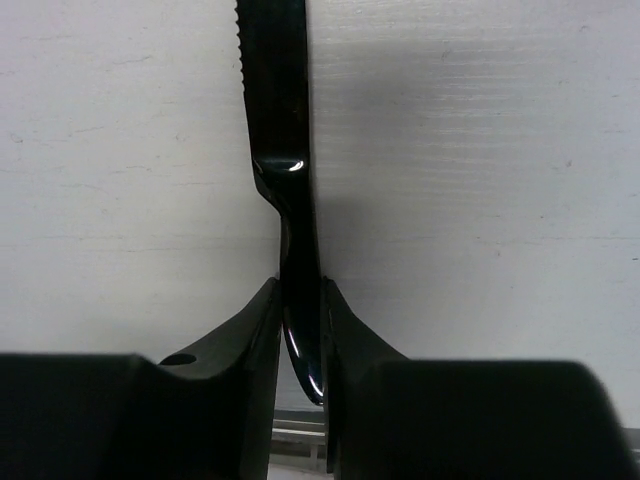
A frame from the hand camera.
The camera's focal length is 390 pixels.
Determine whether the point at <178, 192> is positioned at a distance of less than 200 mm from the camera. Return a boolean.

true

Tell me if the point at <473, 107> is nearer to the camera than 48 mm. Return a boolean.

false

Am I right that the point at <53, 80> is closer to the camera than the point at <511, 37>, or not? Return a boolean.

false

